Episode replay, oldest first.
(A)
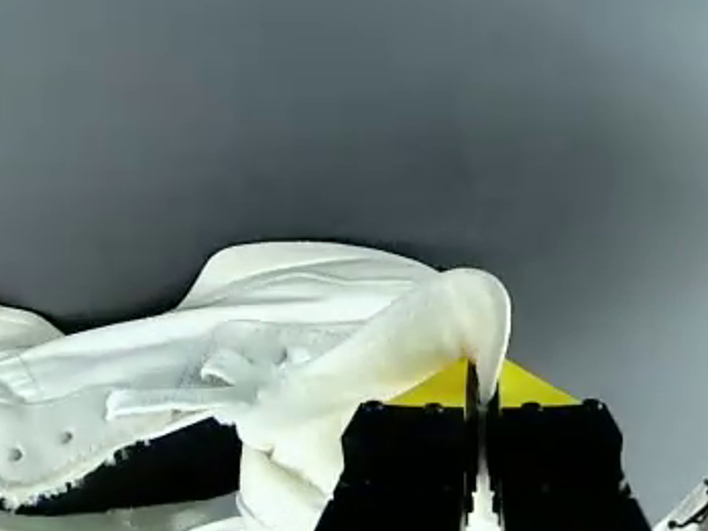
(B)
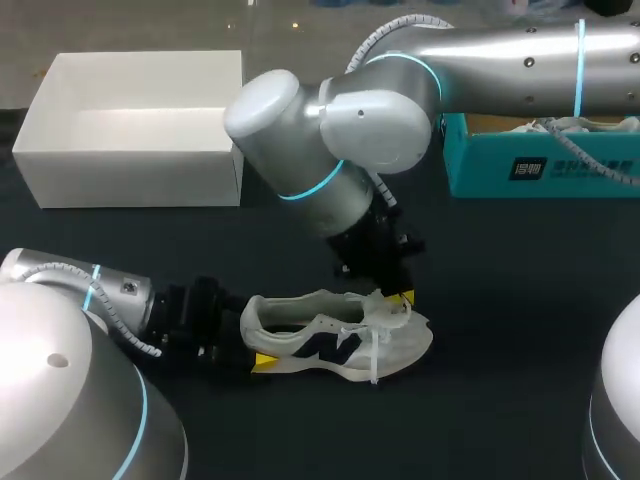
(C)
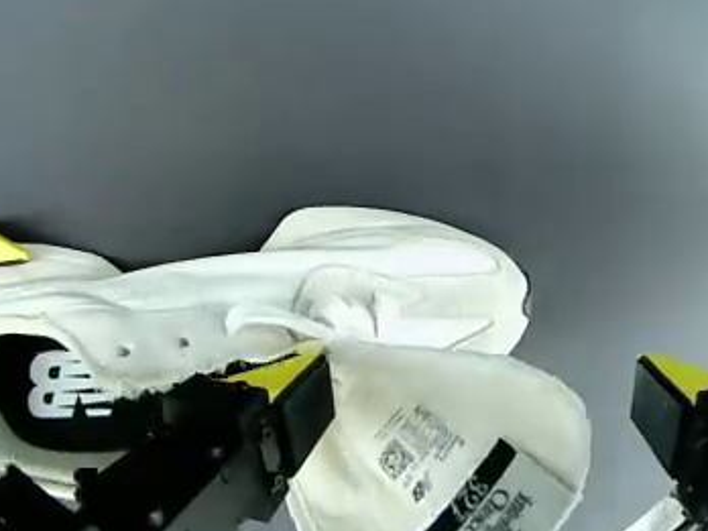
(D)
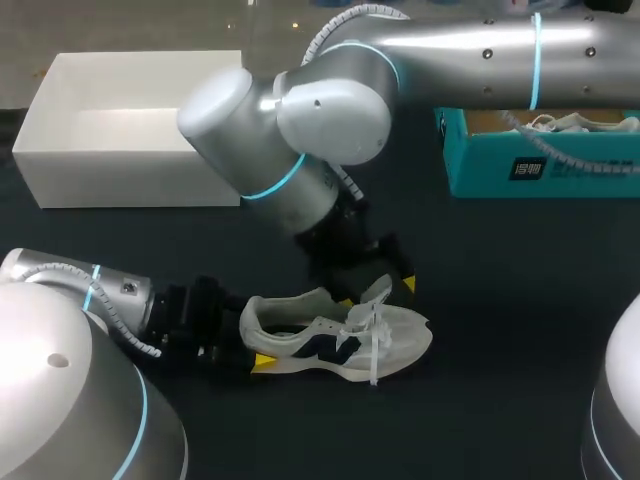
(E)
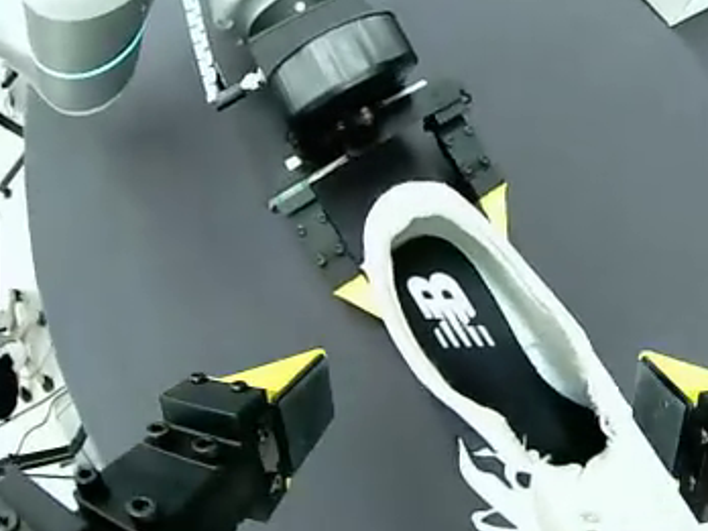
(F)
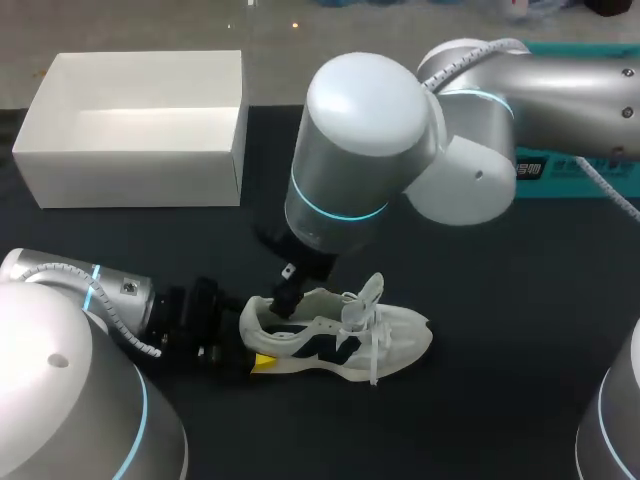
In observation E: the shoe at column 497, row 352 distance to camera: 24 cm.
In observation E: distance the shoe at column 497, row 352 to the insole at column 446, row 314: 4 cm.
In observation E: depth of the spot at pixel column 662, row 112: 26 cm.
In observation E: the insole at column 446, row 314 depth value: 24 cm.
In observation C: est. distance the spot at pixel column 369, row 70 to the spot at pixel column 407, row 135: 4 cm.
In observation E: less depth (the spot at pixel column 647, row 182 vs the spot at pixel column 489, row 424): The spot at pixel column 489, row 424.
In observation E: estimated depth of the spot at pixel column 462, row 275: 25 cm.
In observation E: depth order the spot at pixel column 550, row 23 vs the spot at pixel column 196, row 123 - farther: The spot at pixel column 196, row 123.
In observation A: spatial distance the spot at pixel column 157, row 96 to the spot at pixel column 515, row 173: 18 cm.
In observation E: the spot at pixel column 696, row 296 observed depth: 24 cm.
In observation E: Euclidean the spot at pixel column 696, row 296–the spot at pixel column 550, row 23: 26 cm.
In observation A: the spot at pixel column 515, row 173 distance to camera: 21 cm.
